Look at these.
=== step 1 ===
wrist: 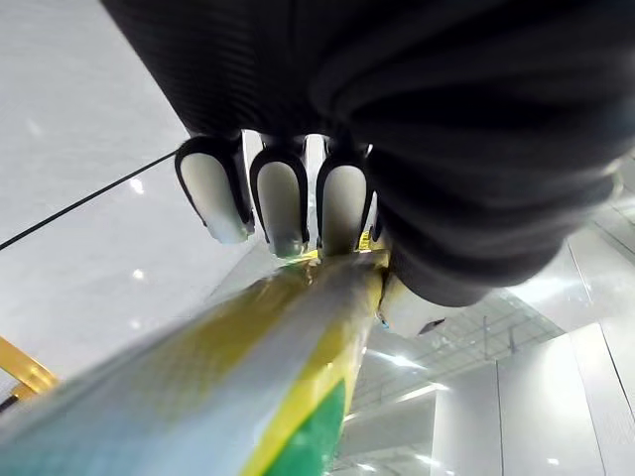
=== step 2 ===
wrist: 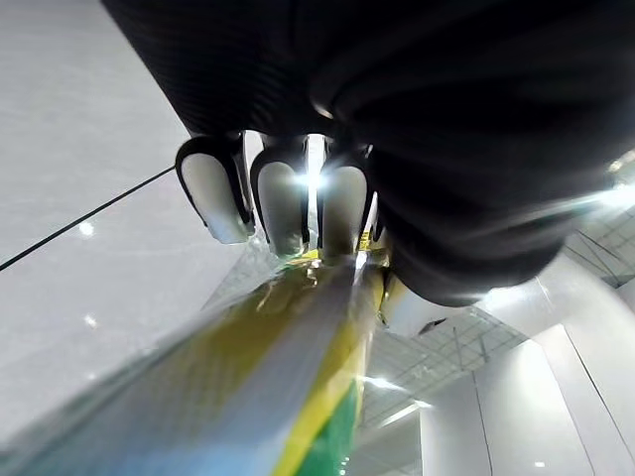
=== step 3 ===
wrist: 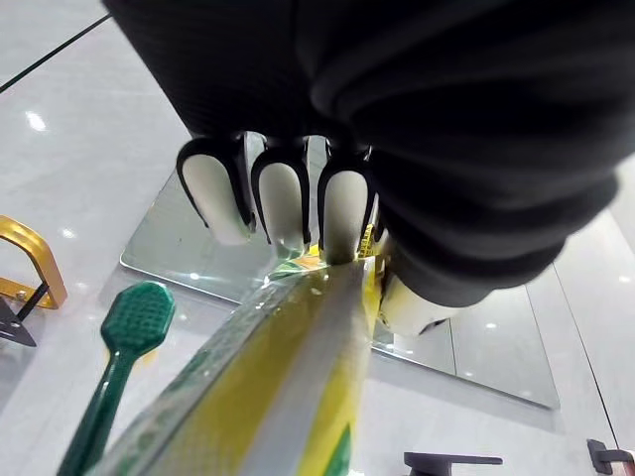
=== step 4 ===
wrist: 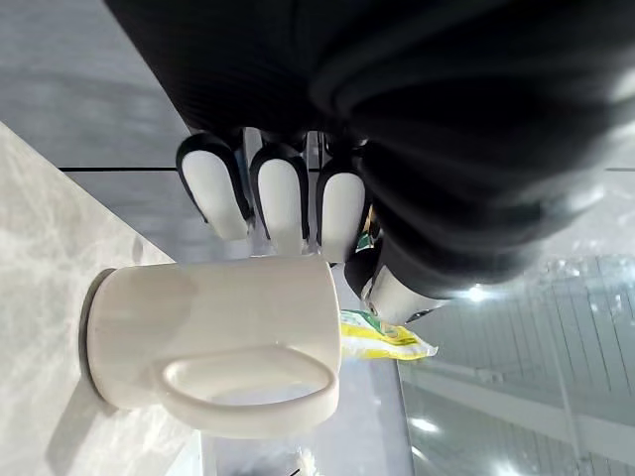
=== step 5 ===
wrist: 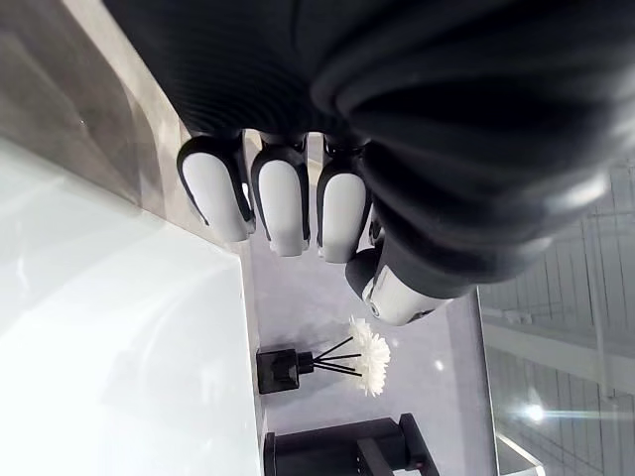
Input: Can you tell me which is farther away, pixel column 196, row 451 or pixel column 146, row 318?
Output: Pixel column 196, row 451, I'd say.
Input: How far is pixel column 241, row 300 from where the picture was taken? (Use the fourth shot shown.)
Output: 11.0 cm, roughly.
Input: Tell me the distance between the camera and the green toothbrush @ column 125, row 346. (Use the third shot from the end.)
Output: I'd estimate 11.1 cm.
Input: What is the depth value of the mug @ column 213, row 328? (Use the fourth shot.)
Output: Approximately 11.0 cm.
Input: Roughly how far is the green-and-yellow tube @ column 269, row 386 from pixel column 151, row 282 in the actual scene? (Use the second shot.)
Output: I get 40.4 cm.
